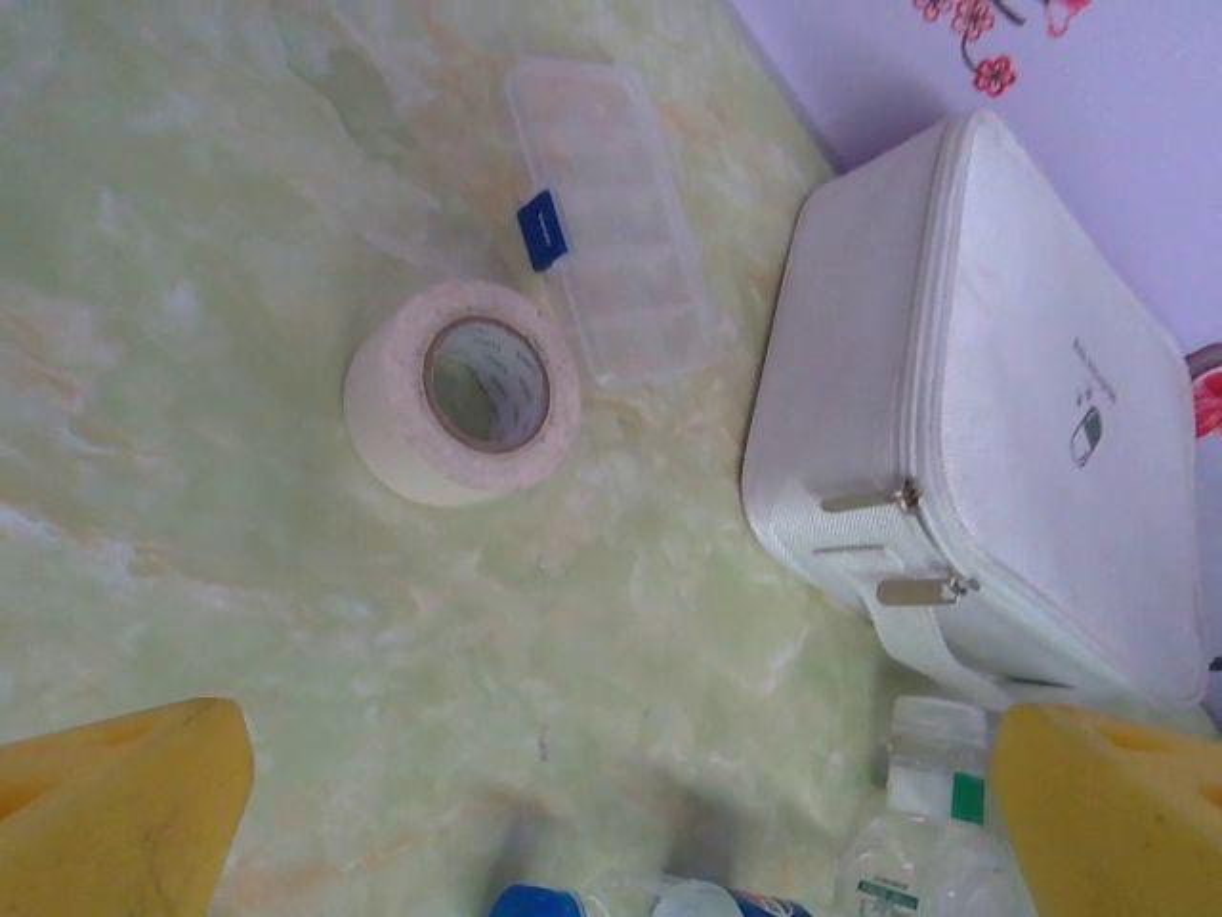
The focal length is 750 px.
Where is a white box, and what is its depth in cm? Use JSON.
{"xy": [969, 463], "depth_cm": 27.2}
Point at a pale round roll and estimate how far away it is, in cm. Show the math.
Position in the image: (472, 325)
Endpoints: (349, 422), (573, 361)
Apparent span = sqrt((573 - 349)^2 + (422 - 361)^2) = 232 px
Physical span ≈ 7.3 cm
Distance from the camera = focal length * physical span / apparent span = 750 * 7.3 / 232 = 23.6 cm
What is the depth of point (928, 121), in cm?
41.5
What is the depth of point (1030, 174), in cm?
35.7
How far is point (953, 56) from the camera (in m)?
0.388
